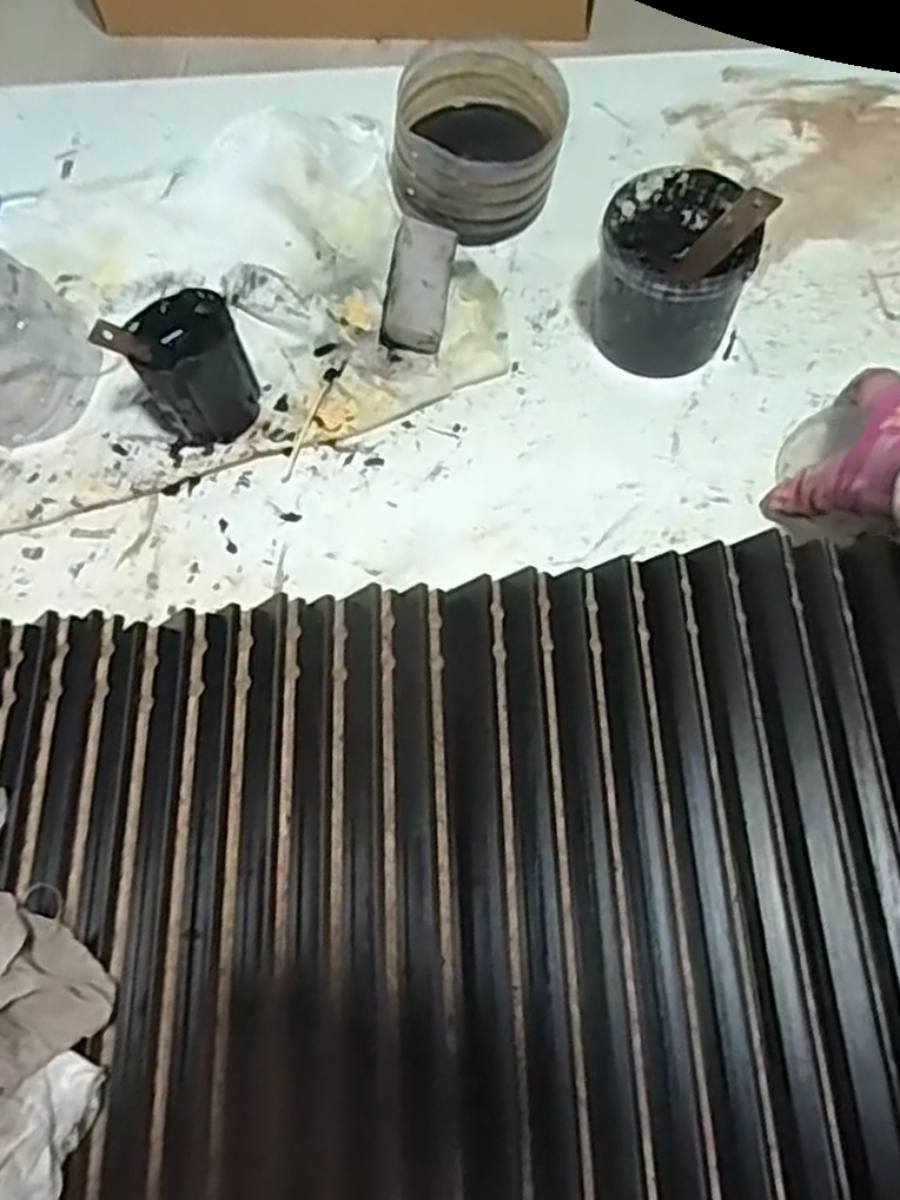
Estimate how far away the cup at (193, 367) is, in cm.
44.5
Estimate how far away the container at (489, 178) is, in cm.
51.0
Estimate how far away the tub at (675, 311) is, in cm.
46.0
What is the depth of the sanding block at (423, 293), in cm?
47.1
